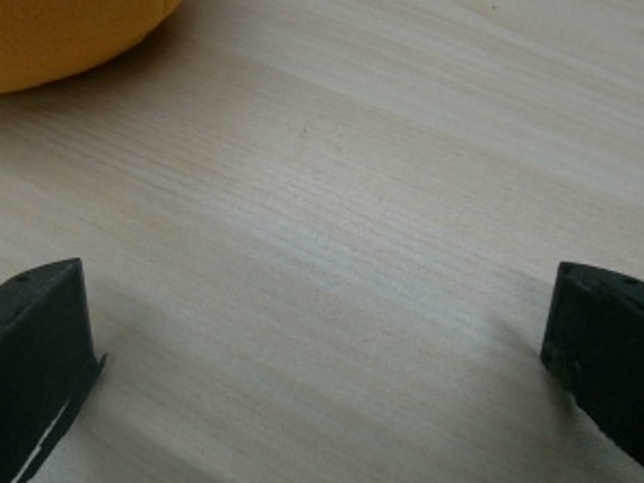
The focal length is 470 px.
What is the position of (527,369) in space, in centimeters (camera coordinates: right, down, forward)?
(4.2, 2.6, 10.0)

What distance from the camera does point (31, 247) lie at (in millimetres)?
101

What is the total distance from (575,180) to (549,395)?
2.22 inches

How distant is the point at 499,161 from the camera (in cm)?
12.6

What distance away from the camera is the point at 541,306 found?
10.8 cm

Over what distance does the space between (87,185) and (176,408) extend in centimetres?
5.9

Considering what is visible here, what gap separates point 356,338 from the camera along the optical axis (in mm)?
99

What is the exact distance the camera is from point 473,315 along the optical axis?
0.105 meters

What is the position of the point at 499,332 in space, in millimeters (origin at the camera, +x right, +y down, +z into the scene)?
(37, 19, 104)

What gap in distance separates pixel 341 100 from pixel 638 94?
0.084 metres

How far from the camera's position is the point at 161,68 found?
131mm

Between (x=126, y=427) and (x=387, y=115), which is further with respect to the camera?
(x=387, y=115)

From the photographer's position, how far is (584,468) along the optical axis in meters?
0.093

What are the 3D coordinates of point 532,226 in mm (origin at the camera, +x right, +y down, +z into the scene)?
(50, -4, 117)

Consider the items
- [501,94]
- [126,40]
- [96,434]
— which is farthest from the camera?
[501,94]

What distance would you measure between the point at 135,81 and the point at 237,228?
0.057 m

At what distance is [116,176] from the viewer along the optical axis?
112 millimetres

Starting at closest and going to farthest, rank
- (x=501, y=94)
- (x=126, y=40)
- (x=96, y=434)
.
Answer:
(x=96, y=434)
(x=126, y=40)
(x=501, y=94)

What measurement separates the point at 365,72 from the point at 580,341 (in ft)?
0.297

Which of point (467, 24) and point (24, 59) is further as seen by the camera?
point (467, 24)

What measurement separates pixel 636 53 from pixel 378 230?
4.10 inches

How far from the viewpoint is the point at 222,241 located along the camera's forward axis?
0.351 ft

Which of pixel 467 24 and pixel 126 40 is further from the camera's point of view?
pixel 467 24
